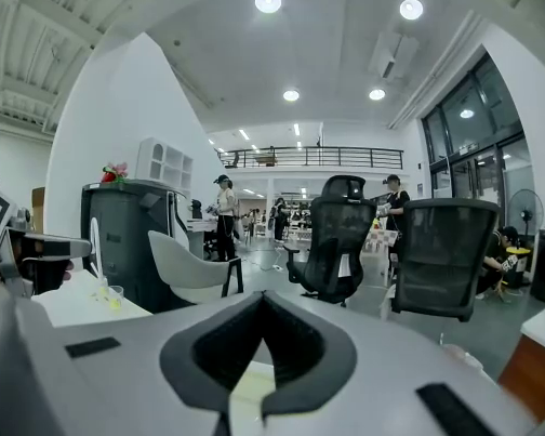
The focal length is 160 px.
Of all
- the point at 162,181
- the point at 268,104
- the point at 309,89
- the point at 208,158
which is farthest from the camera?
the point at 268,104

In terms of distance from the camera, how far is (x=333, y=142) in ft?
19.245

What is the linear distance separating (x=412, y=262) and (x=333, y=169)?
5565mm

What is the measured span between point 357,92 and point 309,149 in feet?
9.292

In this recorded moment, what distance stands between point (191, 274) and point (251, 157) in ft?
21.366

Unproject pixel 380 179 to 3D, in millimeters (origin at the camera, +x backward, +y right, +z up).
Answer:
(-5315, 3954, 1403)

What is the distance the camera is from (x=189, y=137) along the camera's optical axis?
292.3cm

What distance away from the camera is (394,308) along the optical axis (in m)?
0.726

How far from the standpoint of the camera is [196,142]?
3.148m

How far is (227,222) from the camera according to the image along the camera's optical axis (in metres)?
2.716

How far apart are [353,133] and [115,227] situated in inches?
286.15

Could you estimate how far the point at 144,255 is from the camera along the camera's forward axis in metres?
0.810

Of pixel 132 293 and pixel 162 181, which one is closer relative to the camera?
pixel 132 293

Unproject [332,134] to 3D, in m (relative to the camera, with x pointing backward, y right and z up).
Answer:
(-5.858, 2.406, 3.290)

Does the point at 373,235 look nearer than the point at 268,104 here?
Yes

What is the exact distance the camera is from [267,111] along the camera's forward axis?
592.5cm

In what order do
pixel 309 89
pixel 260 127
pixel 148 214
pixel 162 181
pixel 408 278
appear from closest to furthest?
pixel 408 278 → pixel 148 214 → pixel 162 181 → pixel 309 89 → pixel 260 127

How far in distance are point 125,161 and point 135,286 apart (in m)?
1.905

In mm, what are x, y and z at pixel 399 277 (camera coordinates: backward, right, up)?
(-750, 702, -330)

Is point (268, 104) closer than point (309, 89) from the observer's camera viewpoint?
No

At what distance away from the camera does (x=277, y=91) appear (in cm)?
514.6

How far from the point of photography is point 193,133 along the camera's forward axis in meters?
3.012

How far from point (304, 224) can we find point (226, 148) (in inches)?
193.28
